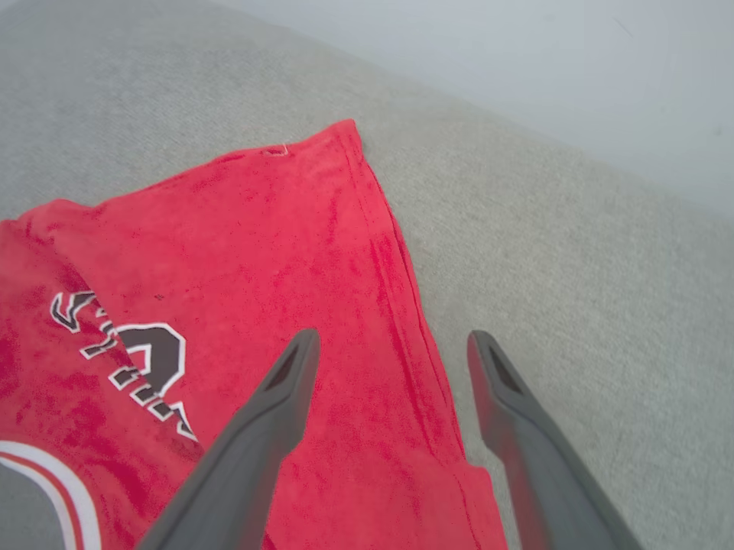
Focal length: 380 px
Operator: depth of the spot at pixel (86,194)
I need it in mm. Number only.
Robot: 306
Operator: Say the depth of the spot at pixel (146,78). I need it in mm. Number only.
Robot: 373
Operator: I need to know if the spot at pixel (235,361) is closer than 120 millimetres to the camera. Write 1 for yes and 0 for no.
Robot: 0
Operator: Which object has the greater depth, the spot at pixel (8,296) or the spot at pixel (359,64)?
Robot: spot at pixel (359,64)
